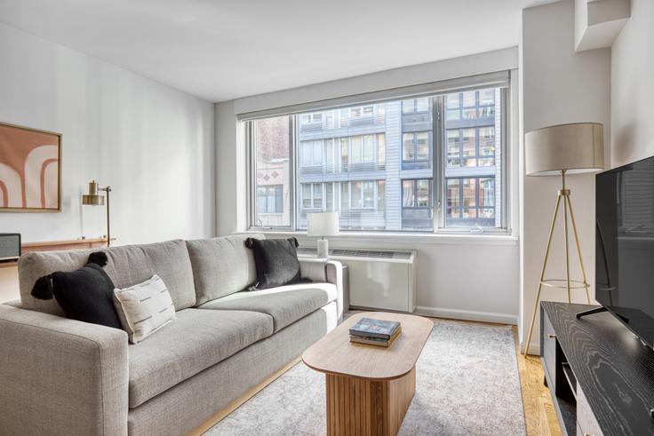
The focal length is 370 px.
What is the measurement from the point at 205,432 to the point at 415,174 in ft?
9.99

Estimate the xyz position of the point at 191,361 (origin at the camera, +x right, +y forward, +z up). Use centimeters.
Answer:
(-62, 172, -66)

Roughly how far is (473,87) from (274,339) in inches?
115

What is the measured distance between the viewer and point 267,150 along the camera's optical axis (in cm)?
491

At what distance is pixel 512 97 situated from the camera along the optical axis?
11.1ft

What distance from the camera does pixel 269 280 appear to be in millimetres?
3100

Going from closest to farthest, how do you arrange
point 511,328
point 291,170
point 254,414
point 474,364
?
point 254,414, point 474,364, point 511,328, point 291,170

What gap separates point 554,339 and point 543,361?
434 mm

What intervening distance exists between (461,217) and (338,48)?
201 cm

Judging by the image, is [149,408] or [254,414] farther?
[254,414]

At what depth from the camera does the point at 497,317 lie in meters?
3.47

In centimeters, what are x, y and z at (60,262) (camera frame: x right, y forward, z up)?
(-134, 187, -22)

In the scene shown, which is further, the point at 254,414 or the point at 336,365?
the point at 254,414

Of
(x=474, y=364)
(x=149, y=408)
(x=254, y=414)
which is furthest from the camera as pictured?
(x=474, y=364)

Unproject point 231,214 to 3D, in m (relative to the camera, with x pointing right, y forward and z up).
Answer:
(-1.25, 4.88, 0.05)

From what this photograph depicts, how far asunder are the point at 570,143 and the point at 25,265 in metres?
2.98

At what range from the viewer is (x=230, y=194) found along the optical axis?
16.0ft

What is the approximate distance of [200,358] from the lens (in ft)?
5.81

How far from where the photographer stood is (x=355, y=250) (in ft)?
13.2

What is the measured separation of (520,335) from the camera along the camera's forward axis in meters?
2.98

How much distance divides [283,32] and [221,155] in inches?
88.4

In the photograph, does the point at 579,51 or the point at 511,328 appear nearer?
the point at 579,51

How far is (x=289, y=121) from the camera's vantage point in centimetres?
471
